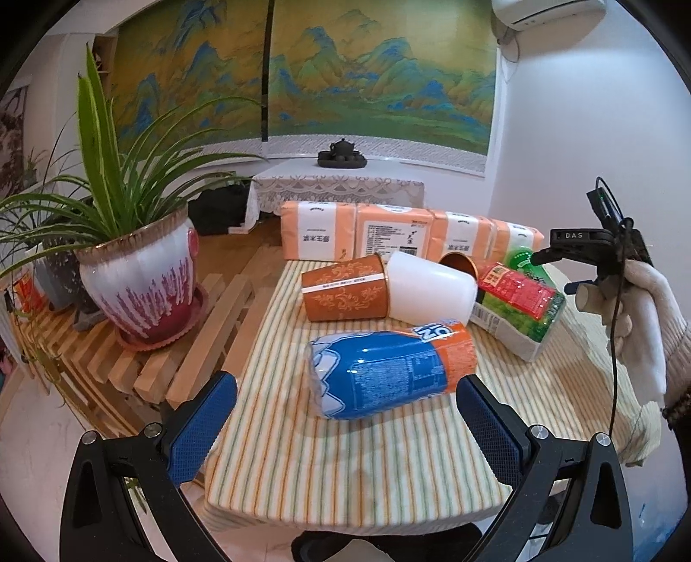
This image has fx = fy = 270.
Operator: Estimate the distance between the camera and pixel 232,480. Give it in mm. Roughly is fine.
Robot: 147 mm.
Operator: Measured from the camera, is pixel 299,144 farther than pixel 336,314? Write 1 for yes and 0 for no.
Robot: 1
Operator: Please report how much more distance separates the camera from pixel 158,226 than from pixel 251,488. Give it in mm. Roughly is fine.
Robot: 62 mm.
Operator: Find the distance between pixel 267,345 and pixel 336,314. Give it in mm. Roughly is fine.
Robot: 79 mm.
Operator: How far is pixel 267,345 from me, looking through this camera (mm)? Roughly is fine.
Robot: 264 mm.
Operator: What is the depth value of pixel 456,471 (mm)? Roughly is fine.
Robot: 159 mm.
